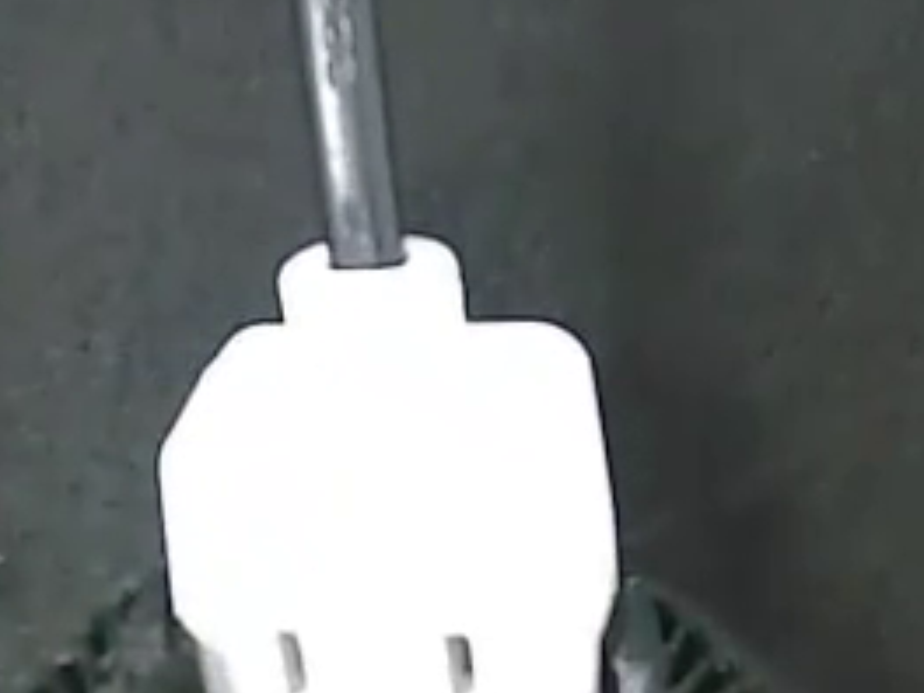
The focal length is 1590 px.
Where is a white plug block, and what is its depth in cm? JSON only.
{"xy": [379, 467], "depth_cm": 11.4}
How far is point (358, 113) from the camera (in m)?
0.114
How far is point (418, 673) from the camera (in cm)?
11.7
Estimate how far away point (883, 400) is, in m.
0.143
